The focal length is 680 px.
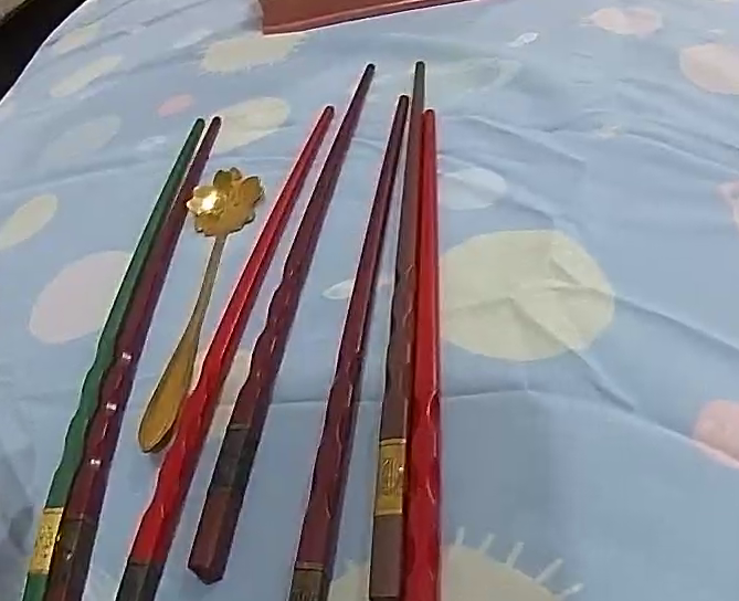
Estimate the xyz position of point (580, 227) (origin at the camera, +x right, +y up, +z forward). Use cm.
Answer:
(6.4, 2.5, 20.4)

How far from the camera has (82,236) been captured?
0.883ft

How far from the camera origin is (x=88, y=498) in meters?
0.170

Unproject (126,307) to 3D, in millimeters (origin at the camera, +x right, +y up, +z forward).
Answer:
(-82, 1, 225)

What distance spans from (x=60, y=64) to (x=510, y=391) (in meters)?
0.456

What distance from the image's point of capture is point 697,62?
0.271 m

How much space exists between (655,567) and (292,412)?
0.098 m

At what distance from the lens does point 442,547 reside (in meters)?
0.141

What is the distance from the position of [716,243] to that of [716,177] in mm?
36

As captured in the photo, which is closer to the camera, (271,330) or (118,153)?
(271,330)

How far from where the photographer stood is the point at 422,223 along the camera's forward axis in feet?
0.711

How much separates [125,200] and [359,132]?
10.1 centimetres

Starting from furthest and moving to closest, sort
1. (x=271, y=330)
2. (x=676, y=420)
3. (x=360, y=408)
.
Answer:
1. (x=271, y=330)
2. (x=360, y=408)
3. (x=676, y=420)

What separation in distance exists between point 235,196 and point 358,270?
65 millimetres

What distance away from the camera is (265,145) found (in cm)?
28.0

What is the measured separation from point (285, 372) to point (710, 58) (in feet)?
0.783

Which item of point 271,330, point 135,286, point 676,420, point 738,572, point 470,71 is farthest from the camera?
point 470,71

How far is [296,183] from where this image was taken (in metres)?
0.250

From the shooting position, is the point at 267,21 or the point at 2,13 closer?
the point at 267,21

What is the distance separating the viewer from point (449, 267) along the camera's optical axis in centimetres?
20.2

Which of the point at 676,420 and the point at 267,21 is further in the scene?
the point at 267,21

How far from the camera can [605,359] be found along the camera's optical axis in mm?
167

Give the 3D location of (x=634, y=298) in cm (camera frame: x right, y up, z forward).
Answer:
(7.2, 0.3, 18.0)
